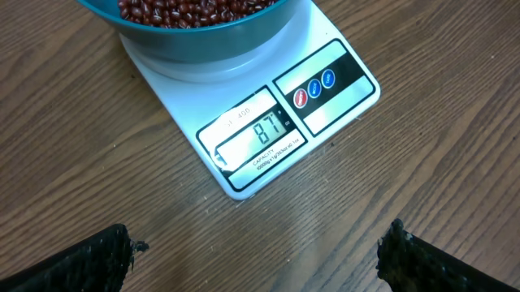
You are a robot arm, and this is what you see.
Seen from the gripper's frame, the fingertips reach the scale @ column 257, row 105 by moving 3 mm to the left, 11 mm up and 127 mm forward.
The remaining forward travel before the fingers are even with the display @ column 257, row 136 is 114 mm.
